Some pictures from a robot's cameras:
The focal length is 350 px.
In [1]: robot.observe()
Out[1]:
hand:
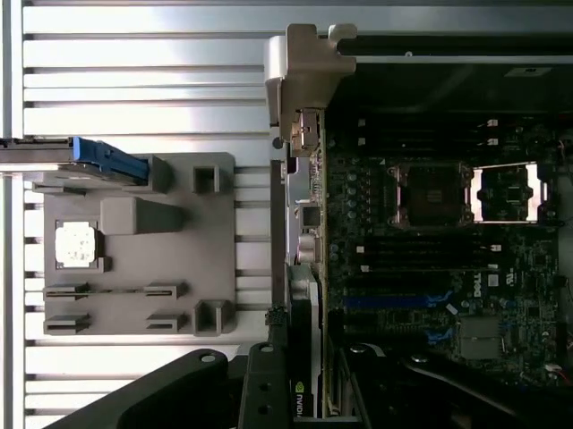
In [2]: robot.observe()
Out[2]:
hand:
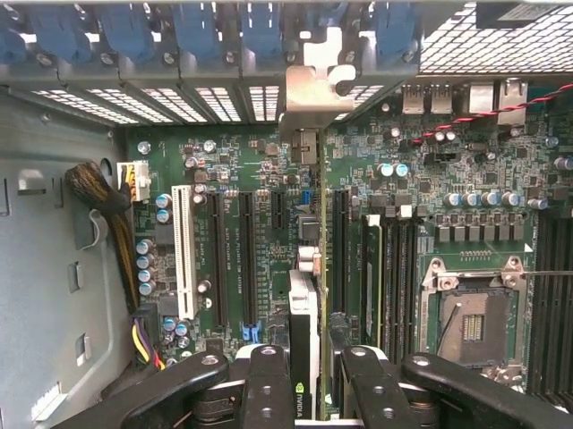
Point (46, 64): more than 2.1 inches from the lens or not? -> yes
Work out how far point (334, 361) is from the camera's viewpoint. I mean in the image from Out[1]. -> 4.6 inches
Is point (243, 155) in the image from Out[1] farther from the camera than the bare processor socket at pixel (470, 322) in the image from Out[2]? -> yes
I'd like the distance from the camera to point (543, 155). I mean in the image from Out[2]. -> 9.4 inches
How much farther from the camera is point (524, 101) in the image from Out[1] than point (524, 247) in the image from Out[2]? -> 4.5 inches
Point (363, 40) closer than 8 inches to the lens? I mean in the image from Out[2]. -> yes
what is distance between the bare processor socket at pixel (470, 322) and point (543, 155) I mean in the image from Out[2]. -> 4.9 inches
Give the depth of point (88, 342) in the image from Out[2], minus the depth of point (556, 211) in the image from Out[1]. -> -8.3 inches
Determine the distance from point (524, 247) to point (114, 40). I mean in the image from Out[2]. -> 10.6 inches
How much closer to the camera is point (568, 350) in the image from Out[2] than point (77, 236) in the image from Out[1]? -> 5.3 inches
